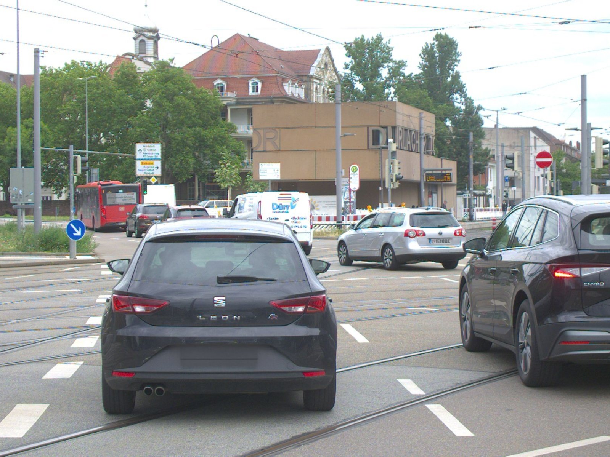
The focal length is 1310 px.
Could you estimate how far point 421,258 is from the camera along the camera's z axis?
30286 mm

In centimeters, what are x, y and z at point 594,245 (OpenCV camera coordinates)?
(223, 13, 1011)

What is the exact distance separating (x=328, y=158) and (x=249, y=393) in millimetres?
71451

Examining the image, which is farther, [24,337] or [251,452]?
[24,337]

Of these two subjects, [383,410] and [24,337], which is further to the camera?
[24,337]

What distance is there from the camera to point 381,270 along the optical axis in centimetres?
2994

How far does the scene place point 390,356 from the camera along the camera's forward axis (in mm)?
13330

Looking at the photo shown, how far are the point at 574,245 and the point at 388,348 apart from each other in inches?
162

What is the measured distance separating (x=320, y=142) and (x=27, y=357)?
220ft

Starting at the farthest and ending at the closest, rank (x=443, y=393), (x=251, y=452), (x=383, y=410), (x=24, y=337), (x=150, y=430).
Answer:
(x=24, y=337), (x=443, y=393), (x=383, y=410), (x=150, y=430), (x=251, y=452)

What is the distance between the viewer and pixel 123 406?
359 inches

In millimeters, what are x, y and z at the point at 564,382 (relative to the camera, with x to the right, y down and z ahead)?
(2054, 1208, 10362)

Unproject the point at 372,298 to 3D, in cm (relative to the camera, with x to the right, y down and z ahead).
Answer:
(112, 113, 2151)

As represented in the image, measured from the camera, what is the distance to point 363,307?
19.7m

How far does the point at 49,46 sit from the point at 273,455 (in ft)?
132

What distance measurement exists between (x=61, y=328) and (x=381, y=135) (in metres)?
63.4

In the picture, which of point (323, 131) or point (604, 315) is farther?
point (323, 131)

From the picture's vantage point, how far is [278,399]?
8.77 m

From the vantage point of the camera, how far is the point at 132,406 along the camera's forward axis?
29.9ft

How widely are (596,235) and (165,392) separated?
11.5 feet

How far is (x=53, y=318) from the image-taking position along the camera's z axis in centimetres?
1765

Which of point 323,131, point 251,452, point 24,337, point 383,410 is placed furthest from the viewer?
point 323,131

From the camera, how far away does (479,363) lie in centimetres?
1274
